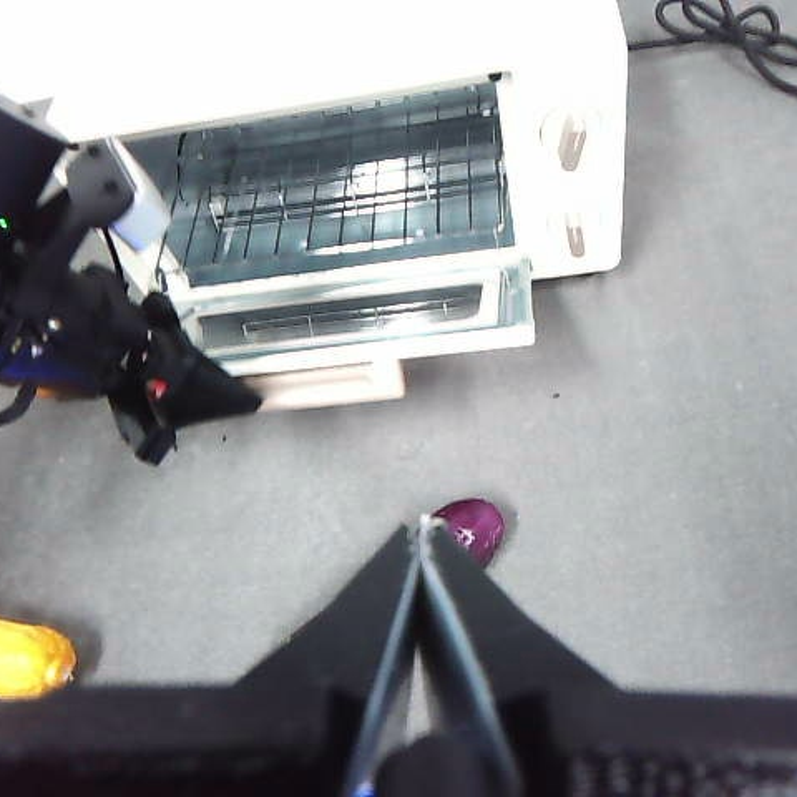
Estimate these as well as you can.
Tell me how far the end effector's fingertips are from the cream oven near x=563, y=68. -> 14.2 inches
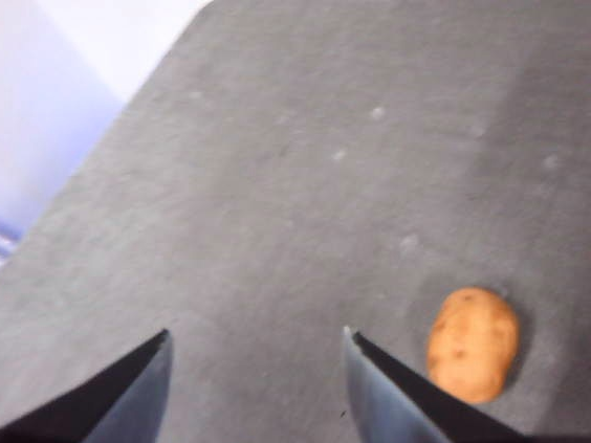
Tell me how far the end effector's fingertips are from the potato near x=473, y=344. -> 10.6 inches
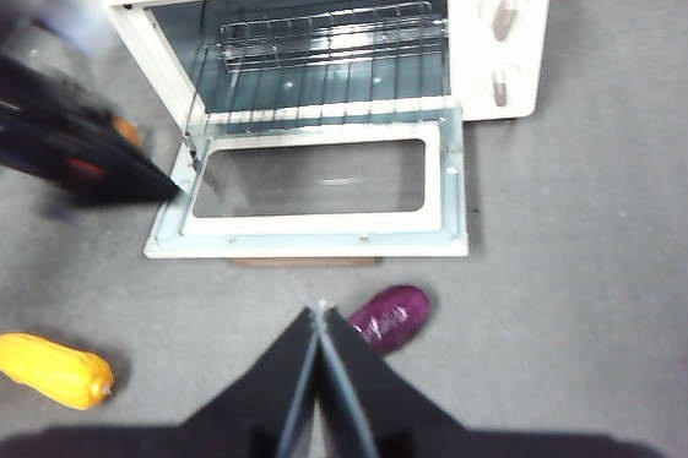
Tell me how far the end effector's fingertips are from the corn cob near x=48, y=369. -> 16.2 inches
